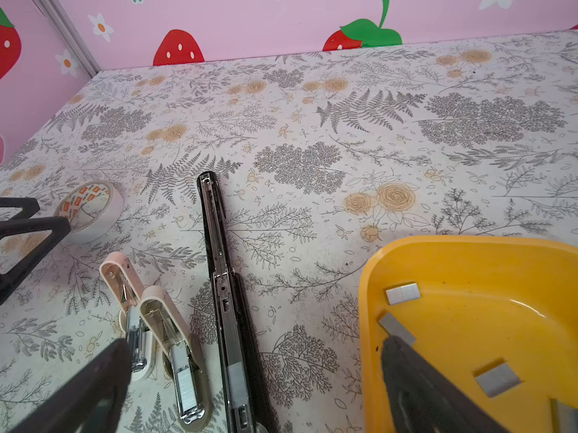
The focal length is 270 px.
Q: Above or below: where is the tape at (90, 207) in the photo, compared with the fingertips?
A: Above.
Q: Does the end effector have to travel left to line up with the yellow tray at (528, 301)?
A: No.
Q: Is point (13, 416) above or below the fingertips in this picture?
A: Below.
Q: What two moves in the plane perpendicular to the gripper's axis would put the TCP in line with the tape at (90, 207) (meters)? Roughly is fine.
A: Left 0.25 meters and down 0.10 meters.
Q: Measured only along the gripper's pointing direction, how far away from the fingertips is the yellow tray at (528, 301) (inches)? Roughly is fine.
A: Approx. 4 inches.
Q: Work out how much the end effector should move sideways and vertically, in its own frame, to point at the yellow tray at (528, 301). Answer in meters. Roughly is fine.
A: Right 0.22 meters and down 0.07 meters.
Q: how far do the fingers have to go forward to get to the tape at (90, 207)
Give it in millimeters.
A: Approx. 301 millimeters.
